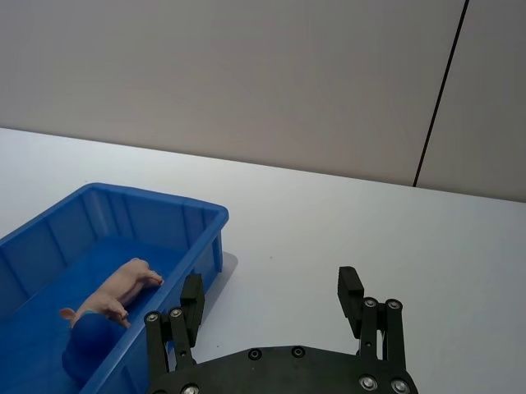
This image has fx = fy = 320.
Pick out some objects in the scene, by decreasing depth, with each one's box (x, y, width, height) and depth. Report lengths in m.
1. blue plastic bin: [0, 184, 228, 210], 0.331 m
2. pink toy pig: [59, 258, 105, 70], 0.282 m
3. blue round object: [62, 313, 63, 72], 0.242 m

